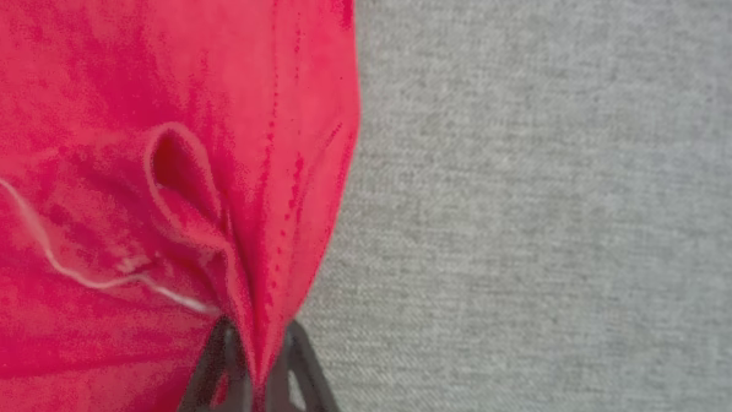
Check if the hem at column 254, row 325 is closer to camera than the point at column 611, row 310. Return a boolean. True
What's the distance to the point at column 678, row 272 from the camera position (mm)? 139
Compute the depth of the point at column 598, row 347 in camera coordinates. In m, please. 0.133
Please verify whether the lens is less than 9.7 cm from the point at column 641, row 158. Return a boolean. False
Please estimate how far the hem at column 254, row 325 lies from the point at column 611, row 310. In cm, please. 7.6
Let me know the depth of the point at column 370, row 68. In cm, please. 13.0
